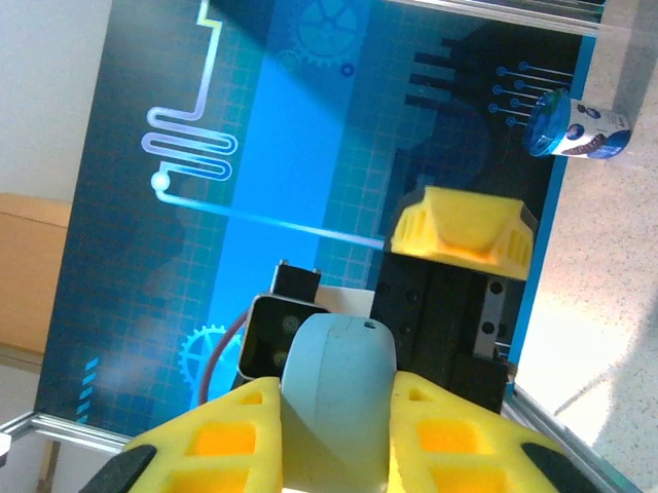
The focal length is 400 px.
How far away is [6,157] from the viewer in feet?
5.109

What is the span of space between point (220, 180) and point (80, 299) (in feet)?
1.288

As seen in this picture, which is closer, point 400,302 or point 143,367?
point 400,302

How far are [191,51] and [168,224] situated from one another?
0.359 m

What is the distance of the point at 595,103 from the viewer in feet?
2.114

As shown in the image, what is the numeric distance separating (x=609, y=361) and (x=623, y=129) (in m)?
0.307

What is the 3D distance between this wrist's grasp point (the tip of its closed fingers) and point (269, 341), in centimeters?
10.7

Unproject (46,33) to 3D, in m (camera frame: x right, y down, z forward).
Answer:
(-1.019, -0.782, 1.432)

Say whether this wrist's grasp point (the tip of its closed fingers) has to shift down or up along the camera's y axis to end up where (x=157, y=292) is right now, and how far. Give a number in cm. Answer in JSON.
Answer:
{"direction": "down", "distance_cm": 5.2}

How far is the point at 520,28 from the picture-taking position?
0.778m

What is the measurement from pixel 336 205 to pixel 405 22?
39.1 centimetres

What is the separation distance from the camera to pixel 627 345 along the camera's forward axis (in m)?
0.452

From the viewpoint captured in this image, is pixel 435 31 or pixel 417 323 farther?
pixel 435 31

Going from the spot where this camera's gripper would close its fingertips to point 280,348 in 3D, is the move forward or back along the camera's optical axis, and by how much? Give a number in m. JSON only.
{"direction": "forward", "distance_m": 0.103}

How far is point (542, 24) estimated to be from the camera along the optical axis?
76.3 cm

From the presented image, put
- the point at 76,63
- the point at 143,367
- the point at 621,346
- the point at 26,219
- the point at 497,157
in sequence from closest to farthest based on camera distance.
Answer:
the point at 621,346 < the point at 497,157 < the point at 143,367 < the point at 76,63 < the point at 26,219

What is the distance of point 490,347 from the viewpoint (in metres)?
0.187

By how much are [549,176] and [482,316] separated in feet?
2.330

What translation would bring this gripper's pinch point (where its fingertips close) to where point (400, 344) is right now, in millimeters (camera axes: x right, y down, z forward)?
(32, 10, 97)

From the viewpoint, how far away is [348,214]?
0.803 metres

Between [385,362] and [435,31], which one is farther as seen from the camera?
[435,31]

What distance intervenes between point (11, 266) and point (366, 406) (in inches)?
91.99

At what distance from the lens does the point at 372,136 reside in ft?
2.620

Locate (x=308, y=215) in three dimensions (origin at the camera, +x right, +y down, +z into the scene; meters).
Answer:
(-0.043, -0.071, 0.809)

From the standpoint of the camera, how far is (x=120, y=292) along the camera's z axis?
0.838 meters

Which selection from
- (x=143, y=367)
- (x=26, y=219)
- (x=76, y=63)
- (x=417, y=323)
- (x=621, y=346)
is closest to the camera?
(x=417, y=323)

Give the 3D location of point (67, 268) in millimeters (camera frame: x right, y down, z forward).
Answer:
(-557, 38, 844)
